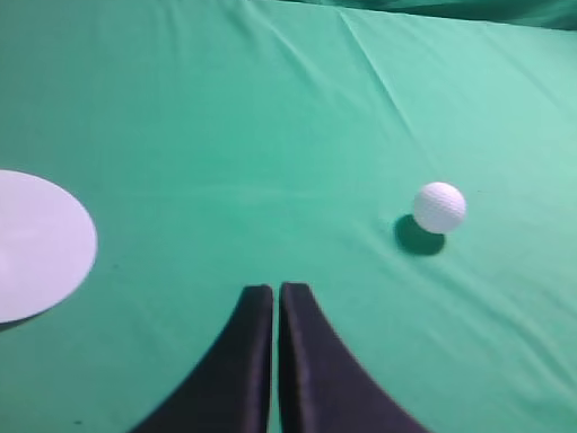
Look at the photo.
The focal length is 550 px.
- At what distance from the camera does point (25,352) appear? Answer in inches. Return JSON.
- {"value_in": 12.1}
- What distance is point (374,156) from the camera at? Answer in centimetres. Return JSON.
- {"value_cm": 51.1}
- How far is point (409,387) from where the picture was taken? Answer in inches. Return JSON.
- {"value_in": 13.8}
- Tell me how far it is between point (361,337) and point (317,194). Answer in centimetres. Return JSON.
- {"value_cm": 13.2}
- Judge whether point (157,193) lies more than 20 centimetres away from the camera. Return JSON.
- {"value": true}
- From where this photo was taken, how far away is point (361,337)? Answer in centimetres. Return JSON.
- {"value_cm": 36.8}
